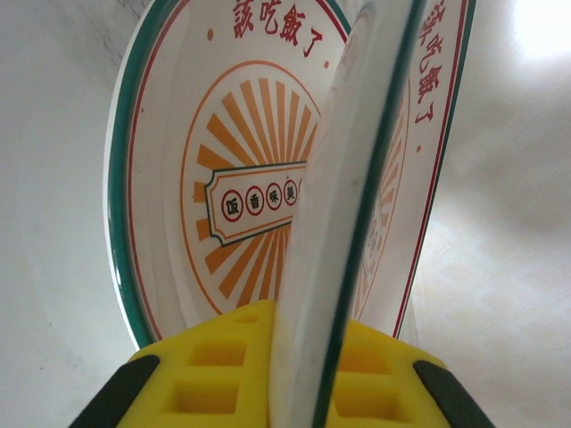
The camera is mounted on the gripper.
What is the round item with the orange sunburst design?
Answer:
It is a white plate with Chinese writing on it.
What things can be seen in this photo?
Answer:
Patterned plates, yellow gripper fingers and a pale surface are in view.
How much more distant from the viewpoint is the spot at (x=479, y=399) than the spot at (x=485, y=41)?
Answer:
0.17 meters
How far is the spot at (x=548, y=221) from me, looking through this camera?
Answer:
0.29 meters
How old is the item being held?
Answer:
Can't tell from the photo.
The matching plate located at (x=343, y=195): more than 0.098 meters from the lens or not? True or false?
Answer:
false
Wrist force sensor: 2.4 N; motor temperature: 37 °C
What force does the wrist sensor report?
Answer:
The wrist sensor reports a force of 2.4 N.
